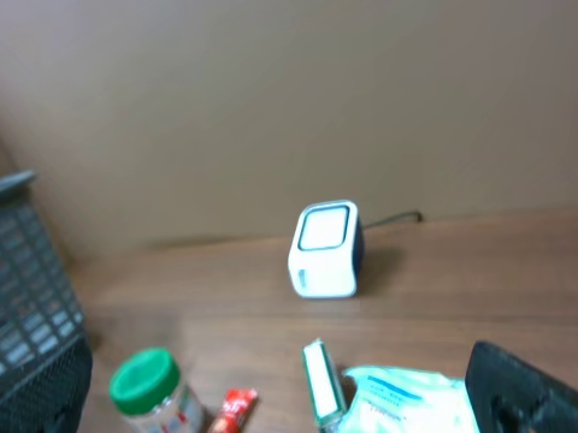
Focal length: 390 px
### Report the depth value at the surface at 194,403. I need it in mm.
Somewhere near 392 mm.

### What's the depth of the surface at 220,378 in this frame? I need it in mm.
Depth: 456 mm.

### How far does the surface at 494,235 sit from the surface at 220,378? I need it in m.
Around 0.406 m, point to point.

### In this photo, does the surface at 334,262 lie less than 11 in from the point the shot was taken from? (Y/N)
N

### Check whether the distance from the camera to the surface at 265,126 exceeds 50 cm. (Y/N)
Y

